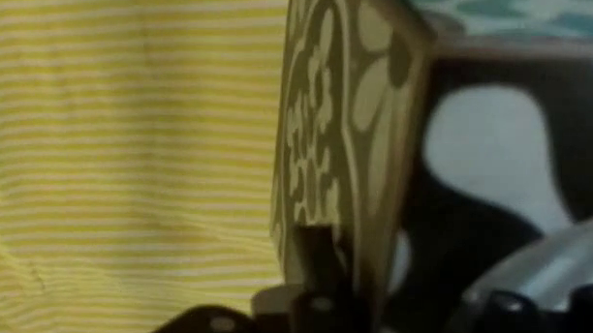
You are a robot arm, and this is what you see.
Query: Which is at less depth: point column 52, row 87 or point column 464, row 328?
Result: point column 464, row 328
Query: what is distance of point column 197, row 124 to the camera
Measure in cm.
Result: 36.5
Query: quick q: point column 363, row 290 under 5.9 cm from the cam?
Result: no
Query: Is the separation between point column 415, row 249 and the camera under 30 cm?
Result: yes
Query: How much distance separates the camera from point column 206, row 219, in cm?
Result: 39.1
